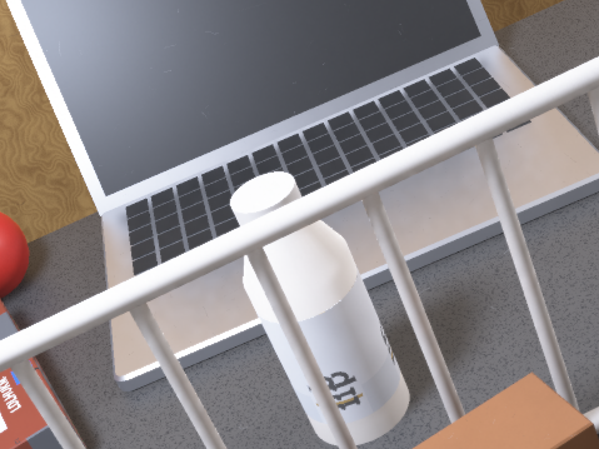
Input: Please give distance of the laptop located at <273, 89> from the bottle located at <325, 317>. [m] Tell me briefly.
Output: It comes to 0.332 m.
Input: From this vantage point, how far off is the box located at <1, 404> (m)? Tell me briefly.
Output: It's 0.636 m away.
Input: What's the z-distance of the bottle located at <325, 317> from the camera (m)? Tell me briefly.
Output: The camera is 0.520 m from the bottle located at <325, 317>.
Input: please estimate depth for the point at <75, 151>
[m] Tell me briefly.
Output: 0.826 m, roughly.
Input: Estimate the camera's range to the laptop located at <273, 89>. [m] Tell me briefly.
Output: Close to 0.823 m.
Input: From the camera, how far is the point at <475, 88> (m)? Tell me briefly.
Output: About 0.778 m.
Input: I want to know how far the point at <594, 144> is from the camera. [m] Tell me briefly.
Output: Roughly 0.696 m from the viewpoint.
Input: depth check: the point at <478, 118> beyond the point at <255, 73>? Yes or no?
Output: No.
